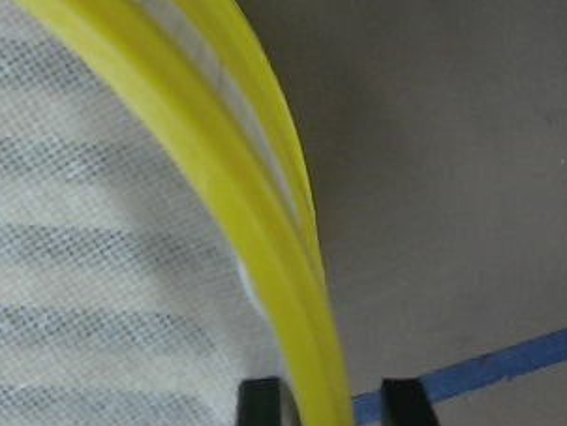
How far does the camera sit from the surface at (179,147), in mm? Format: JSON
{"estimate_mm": 128}

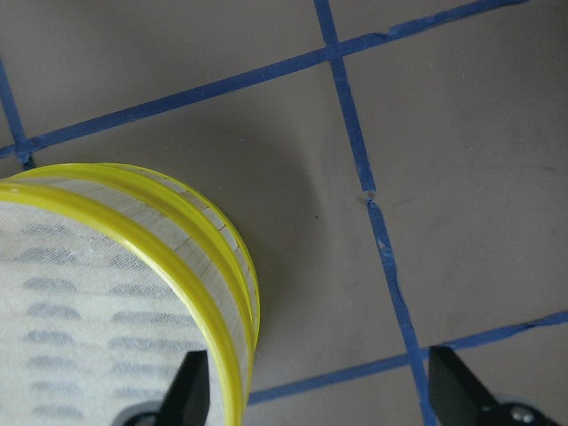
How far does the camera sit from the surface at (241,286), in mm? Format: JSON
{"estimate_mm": 261}

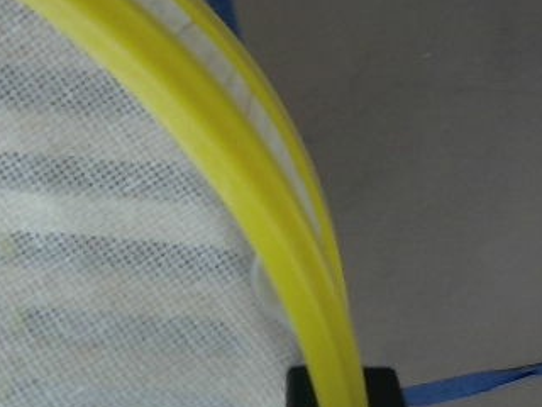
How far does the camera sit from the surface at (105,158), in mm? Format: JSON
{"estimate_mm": 159}

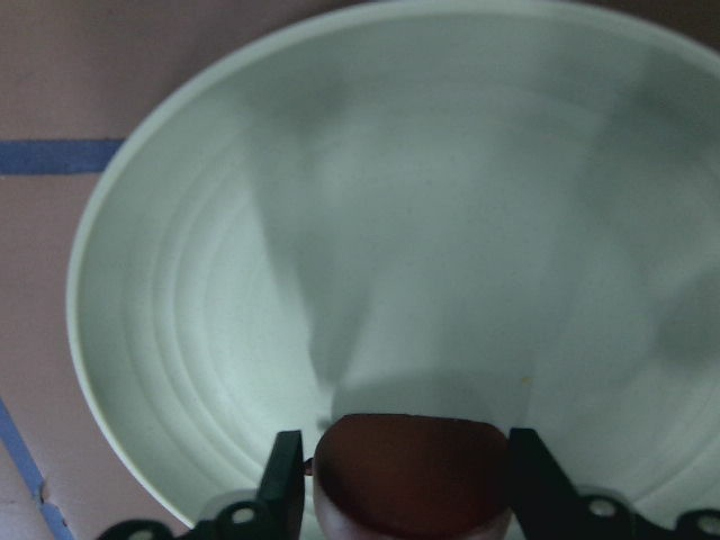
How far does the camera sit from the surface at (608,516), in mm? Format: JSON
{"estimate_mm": 103}

